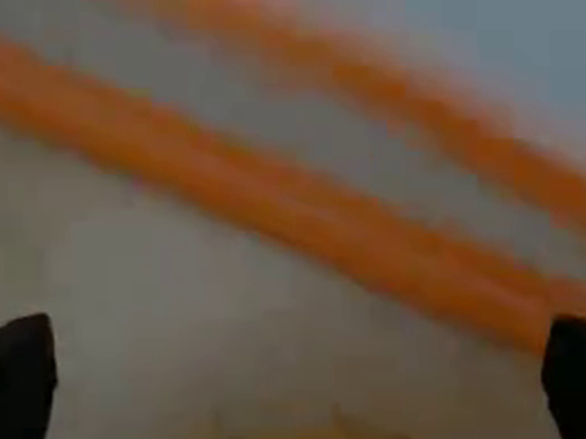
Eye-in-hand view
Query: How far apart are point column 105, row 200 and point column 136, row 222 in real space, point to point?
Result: 0.9 centimetres
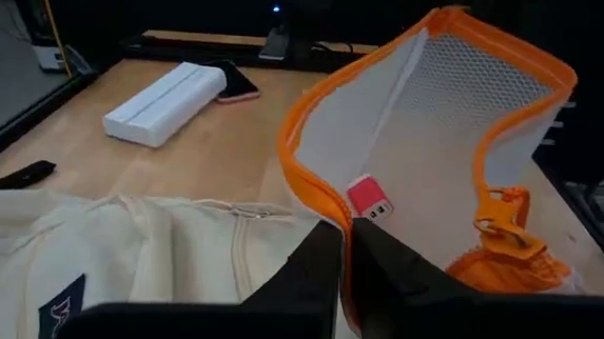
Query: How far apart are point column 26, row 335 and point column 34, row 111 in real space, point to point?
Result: 43.0 centimetres
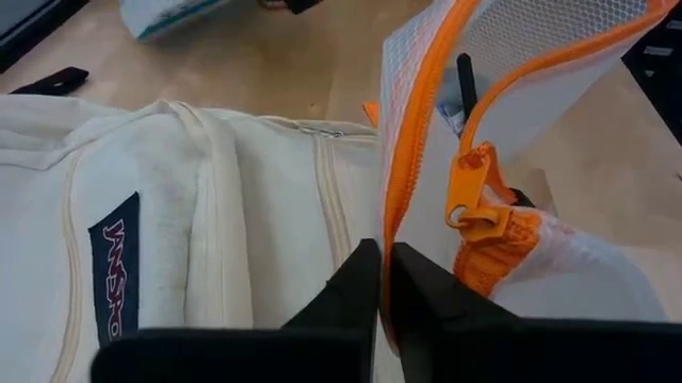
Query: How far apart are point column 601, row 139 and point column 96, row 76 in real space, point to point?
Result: 55.5 centimetres
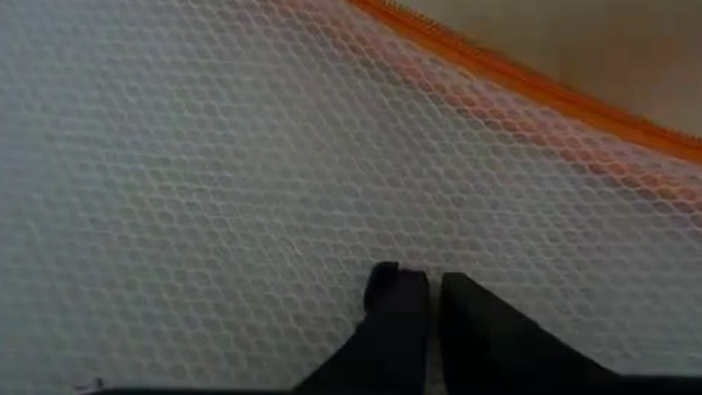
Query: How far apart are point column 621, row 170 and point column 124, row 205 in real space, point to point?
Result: 11.1 centimetres
